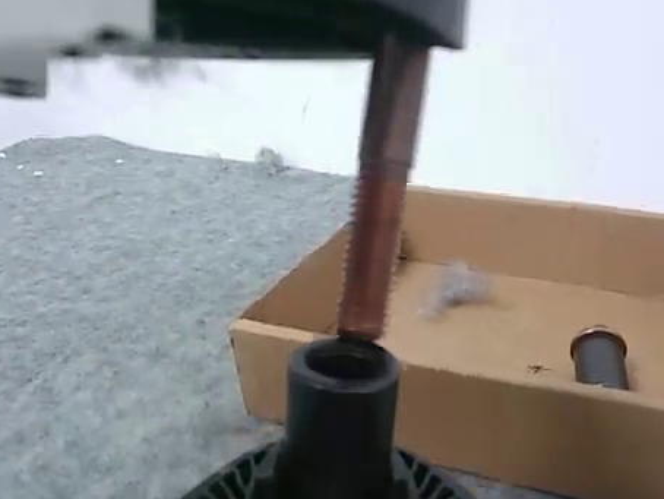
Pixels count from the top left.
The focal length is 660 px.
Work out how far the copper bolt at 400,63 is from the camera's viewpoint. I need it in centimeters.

10.7 centimeters

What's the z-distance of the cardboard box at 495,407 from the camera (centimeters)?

19.3 centimeters

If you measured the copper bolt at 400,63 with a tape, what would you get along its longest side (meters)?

0.049 meters

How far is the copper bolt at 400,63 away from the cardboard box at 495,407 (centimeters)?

11.3 centimeters

